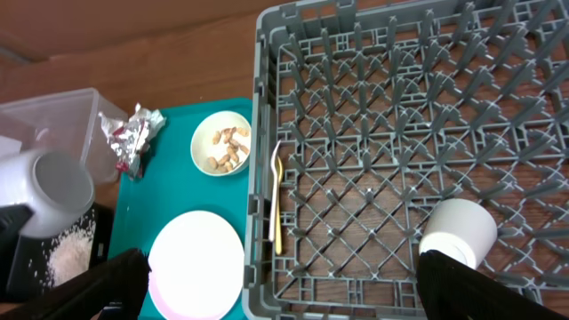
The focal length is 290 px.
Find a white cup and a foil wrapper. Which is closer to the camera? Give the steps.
White cup: pixel (460, 230), depth: about 31.2 cm
Foil wrapper: pixel (129, 134), depth: about 56.0 cm
Compare the depths: 31.2 < 56.0
Answer: white cup
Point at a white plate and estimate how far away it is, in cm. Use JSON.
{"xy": [196, 257], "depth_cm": 50.3}
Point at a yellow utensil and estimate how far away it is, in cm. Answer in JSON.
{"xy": [279, 163], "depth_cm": 47.1}
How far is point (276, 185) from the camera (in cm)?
46.1
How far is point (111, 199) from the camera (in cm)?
60.1
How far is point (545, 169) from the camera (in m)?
0.385
